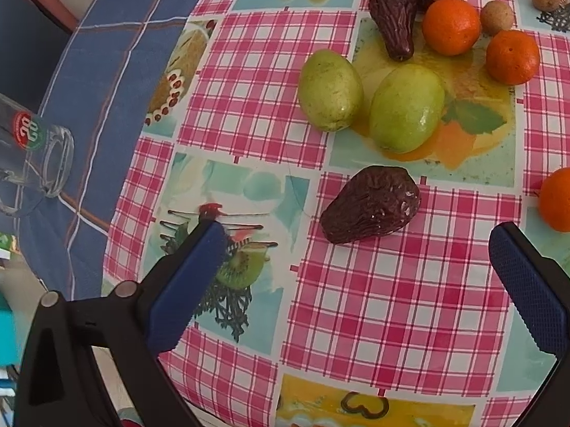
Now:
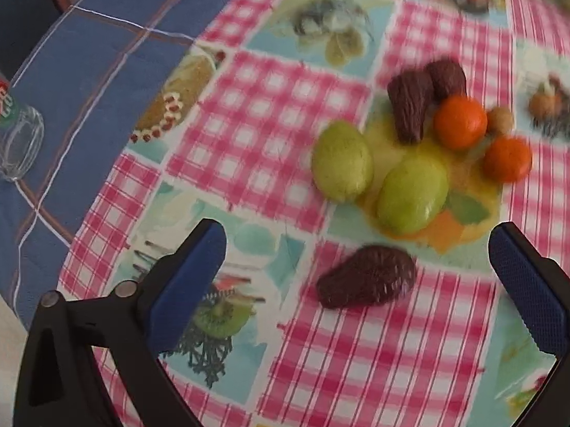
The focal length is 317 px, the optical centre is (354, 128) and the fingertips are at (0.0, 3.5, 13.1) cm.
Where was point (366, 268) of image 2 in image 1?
[362, 193]
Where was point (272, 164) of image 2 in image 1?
[269, 111]
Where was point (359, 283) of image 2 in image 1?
[355, 210]
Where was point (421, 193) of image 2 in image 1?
[409, 103]
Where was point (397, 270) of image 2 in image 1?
[392, 189]
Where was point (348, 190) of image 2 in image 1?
[334, 117]
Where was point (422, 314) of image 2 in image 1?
[439, 240]
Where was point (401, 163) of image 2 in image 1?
[386, 77]
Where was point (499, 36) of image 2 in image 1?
out of view
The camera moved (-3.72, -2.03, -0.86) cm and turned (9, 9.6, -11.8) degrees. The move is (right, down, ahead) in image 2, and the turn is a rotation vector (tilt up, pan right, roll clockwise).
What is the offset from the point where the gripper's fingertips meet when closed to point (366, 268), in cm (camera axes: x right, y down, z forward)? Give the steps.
In image 1: (362, 193)
Lens distortion: small
Corrected for the turn = (362, 193) rotated by (-9, -9.6, 11.8) degrees = (288, 243)
Shift in x = 288 − 366 = -78 px
Pixels from centre = 288 − 354 = -66 px
Depth = (focal length × move right − pixels from centre × move ahead) / shift = (317 × (-3.72) − (-66) × (-0.86)) / (-78) = (-1179.24 − 56.76) / (-78) = -1236 / (-78) = 15.8 cm
Right of the camera ≈ 0.7 cm
Down from the camera ≈ 7.5 cm
Offset = (right, down, depth) − fingertips = (0.7, 7.5, 15.8) − (0.0, 3.5, 13.1) = (0.7, 4.0, 2.7) cm
Between the fingers? no
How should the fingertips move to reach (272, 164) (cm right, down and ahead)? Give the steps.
In image 1: (269, 111)
Lens distortion: small
Corrected for the turn = (269, 111) rotated by (-9, -9.6, 11.8) degrees = (210, 137)
Shift in x = 210 − 272 = -62 px
Pixels from centre = 210 − 354 = -144 px
Depth = (focal length × move right − pixels from centre × move ahead) / shift = (317 × (-3.72) − (-144) × (-0.86)) / (-62) = (-1179.24 − 123.84) / (-62) = -1303.08 / (-62) = 21.0 cm
Right of the camera ≈ -5.6 cm
Down from the camera ≈ 2.4 cm
Offset = (right, down, depth) − fingertips = (-5.6, 2.4, 21.0) − (0.0, 3.5, 13.1) = (-5.6, -1.1, 7.9) cm
Between the fingers? no
